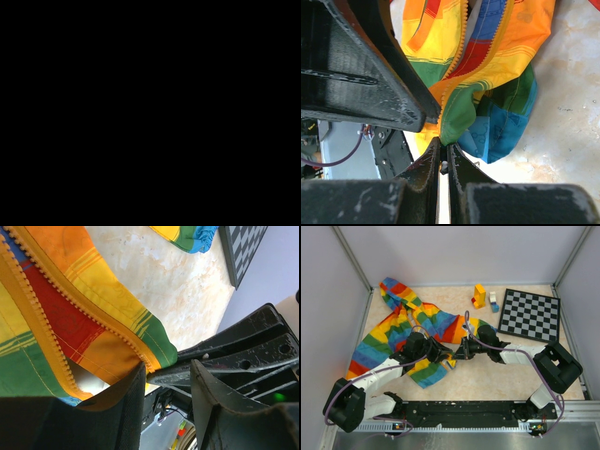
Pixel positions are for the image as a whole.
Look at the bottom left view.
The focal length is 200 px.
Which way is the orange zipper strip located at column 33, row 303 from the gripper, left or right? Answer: left
